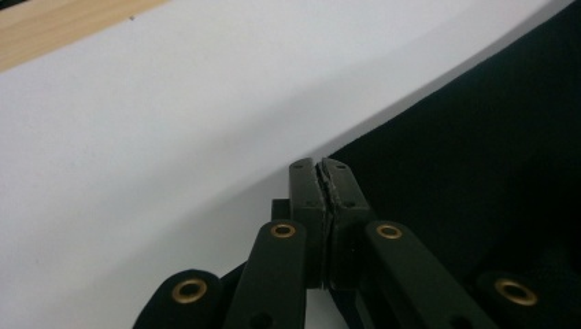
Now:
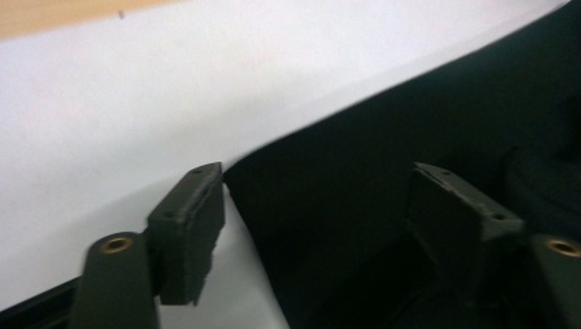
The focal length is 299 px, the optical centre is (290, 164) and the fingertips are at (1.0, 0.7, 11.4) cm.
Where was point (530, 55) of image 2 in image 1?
out of view
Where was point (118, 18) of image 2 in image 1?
[130, 20]
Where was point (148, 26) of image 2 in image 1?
[155, 24]
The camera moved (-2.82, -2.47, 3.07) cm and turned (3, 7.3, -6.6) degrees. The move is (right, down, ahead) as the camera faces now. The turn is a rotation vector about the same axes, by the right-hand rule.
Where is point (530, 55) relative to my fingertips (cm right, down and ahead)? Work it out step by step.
Same point in image 1: out of view, so can't triangulate
Estimated depth ≈ 22.5 cm
Right of the camera ≈ 18.3 cm
Down from the camera ≈ -8.3 cm
From the fingertips = (right, down, depth) − fingertips = (18.3, -8.3, 22.5) − (1.0, 0.7, 11.4) = (17.3, -9.0, 11.1) cm
If I closed now, would that point be between the fingertips? no
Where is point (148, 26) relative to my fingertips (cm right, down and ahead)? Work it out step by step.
Same point in image 1: (155, 24)
Lens distortion: small
Without the rotation = (155, 24) rotated by (-3, -7.3, 6.6) degrees = (128, 17)
Disparity in x = 128 − 148 = -20 px
Pixels from centre = 128 − 290 = -162 px
Depth = (focal length × move right − pixels from centre × move ahead) ÷ disparity = (299 × (-2.82) − (-162) × 3.07) ÷ (-20) = (-843.18 − (-497.34)) ÷ (-20) = -345.84 ÷ (-20) = 17.3 cm
Right of the camera = (x − centre x) × depth ÷ focal length = (148 − 290) × 17.3 ÷ 299 = -8.2 cm
Down from the camera = (y − centre y) × depth ÷ focal length = (26 − 164) × 17.3 ÷ 299 = -8.0 cm
From the fingertips = (right, down, depth) − fingertips = (-8.2, -8.0, 17.3) − (1.0, 0.7, 11.4) = (-9.2, -8.7, 5.9) cm
If I closed now, would that point be between the fingertips? no
